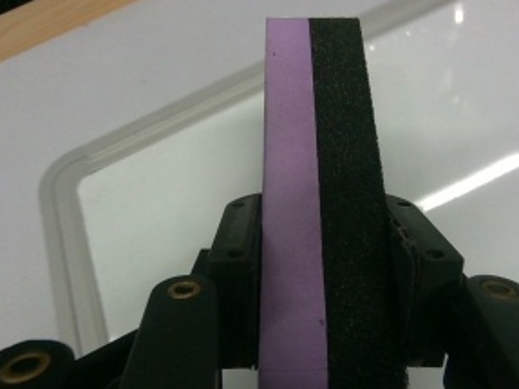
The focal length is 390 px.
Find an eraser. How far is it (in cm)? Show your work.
Pixel: (295, 131)
Opposite edges: (263, 217), (387, 217)
Span in the image = 387 - 263 = 124 px
Actual span ≈ 2.6 cm
Depth = focal length × actual span / span in the image = 390 × 2.6 / 124 = 8.2 cm
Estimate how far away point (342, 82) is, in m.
0.095
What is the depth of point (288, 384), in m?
0.071
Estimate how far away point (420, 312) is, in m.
0.070
